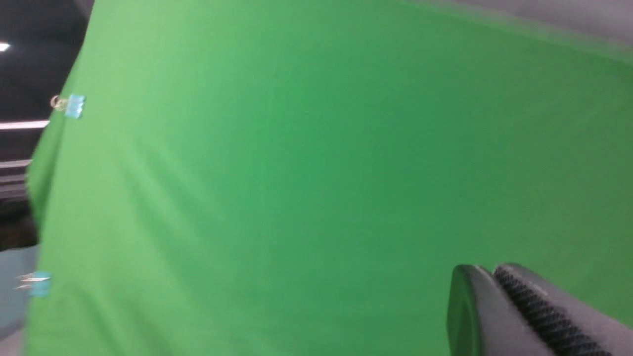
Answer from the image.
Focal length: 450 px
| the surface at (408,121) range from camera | 16.3 inches |
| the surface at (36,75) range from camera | 101.1 inches |
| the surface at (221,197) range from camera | 16.1 inches |
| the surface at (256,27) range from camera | 16.7 inches |
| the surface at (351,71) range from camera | 16.5 inches |
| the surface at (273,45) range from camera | 16.7 inches |
